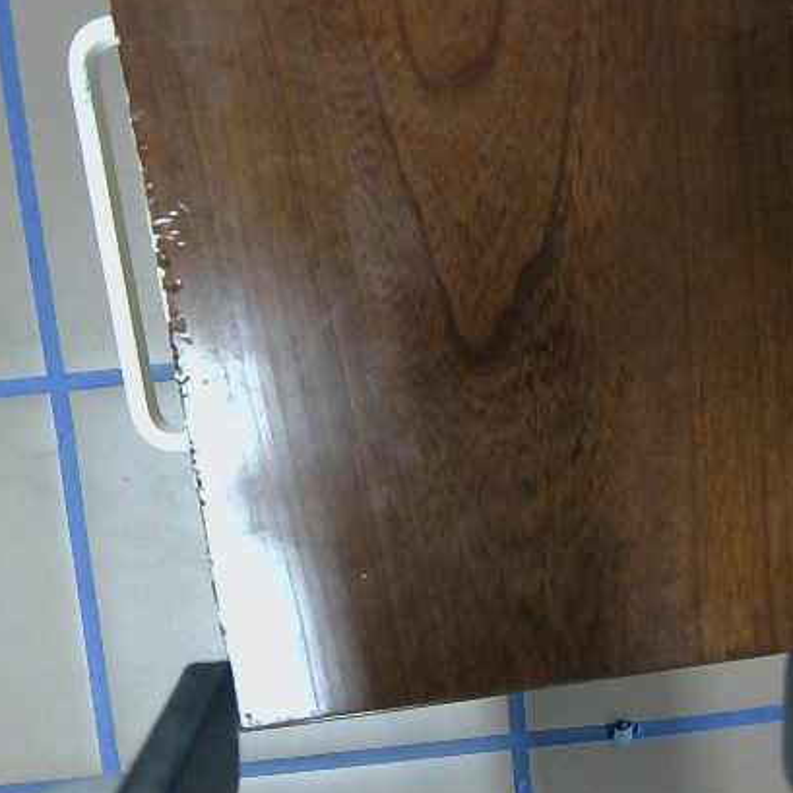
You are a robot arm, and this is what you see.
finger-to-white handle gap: 26cm
